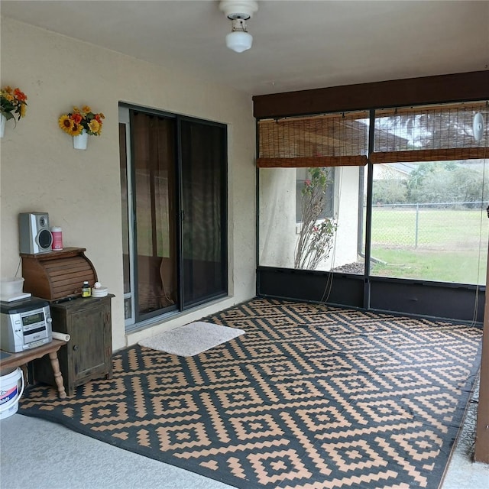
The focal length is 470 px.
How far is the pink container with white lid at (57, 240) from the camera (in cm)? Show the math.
Endpoints: (56, 226), (57, 250)
Physical size ≈ 16.5 cm
Size in the image = √((57 - 56)² + (250 - 226)²) = 24 px
Distance = focal length × physical size / size in the image = 470 × 16.5 / 24 = 323.1 cm
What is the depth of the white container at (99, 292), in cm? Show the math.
Endpoints: (91, 292), (108, 292)
Physical size ≈ 11.3 cm
Size in the image = 108 - 91 = 17 px
Distance = focal length × physical size / size in the image = 470 × 11.3 / 17 = 312.4 cm
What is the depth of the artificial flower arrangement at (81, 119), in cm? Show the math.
Endpoints: (57, 121), (104, 119)
Physical size ≈ 33.5 cm
Size in the image = √((104 - 57)² + (121 - 119)²) = 47 px
Distance = focal length × physical size / size in the image = 470 × 33.5 / 47 = 335.0 cm
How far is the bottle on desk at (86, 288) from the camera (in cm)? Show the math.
Endpoints: (86, 280), (86, 297)
Physical size ≈ 11.5 cm
Size in the image = 297 - 280 = 17 px
Distance = focal length × physical size / size in the image = 470 × 11.5 / 17 = 317.9 cm
